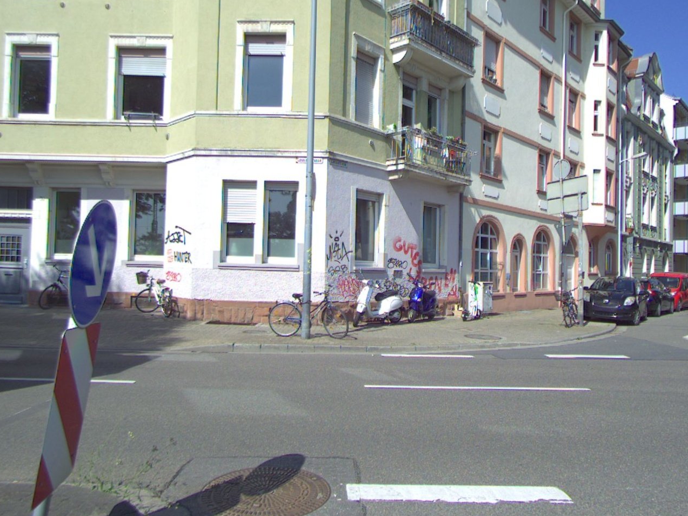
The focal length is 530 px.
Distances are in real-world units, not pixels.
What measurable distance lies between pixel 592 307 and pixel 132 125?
1506 cm

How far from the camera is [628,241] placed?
32.9 metres

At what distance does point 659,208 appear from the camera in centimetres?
3851

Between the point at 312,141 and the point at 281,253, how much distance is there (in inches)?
112

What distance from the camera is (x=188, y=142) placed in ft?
44.3

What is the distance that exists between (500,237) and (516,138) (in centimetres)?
412

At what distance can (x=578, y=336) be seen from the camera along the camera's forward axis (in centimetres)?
1291

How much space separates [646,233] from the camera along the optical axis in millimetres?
35397

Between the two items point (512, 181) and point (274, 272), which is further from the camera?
point (512, 181)

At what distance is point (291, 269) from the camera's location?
525 inches

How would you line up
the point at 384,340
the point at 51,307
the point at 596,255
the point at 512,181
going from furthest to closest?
the point at 596,255 → the point at 512,181 → the point at 384,340 → the point at 51,307

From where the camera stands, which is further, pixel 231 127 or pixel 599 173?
pixel 599 173

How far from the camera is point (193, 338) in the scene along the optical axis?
414 inches

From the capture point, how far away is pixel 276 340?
10234mm

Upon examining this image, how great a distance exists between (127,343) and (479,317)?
9.83m

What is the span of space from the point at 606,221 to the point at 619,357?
65.4 feet

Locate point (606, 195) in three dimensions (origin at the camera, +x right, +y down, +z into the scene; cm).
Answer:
(1362, -311, 2751)

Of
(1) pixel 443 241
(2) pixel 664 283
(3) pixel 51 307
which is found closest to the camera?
(3) pixel 51 307

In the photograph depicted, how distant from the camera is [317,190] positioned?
13308 mm

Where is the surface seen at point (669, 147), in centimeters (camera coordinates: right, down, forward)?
(2478, -806, 4028)

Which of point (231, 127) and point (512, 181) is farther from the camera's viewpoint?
point (512, 181)

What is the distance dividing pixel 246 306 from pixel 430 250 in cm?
687

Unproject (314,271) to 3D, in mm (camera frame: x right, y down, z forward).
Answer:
(-722, 327, 13306)
